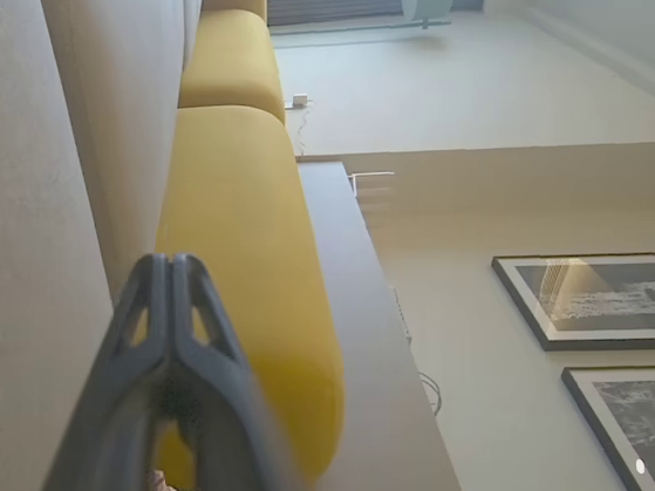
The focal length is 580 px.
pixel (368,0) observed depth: 369.4 cm
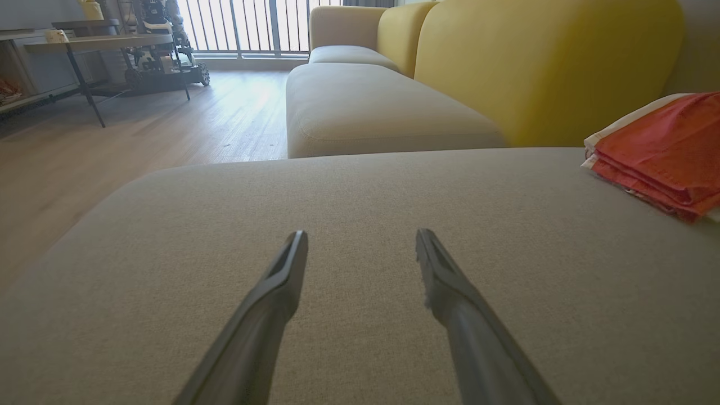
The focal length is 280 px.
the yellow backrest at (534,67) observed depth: 67.2 cm
